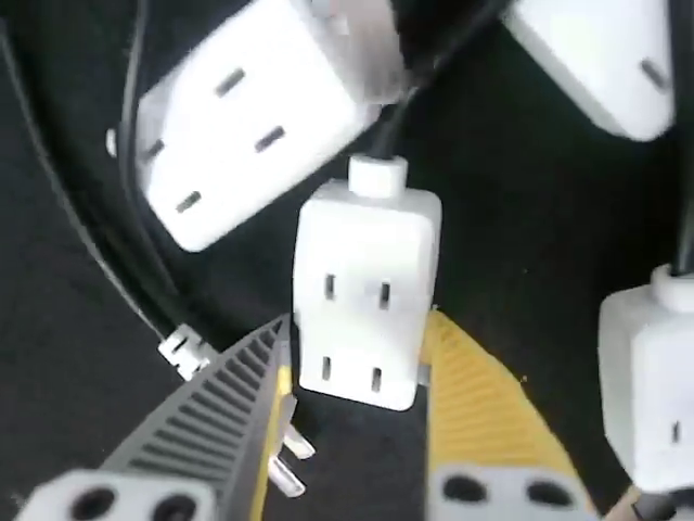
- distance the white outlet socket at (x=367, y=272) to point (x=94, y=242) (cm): 7.3
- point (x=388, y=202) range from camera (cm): 10.2
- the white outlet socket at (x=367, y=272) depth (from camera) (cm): 10.5
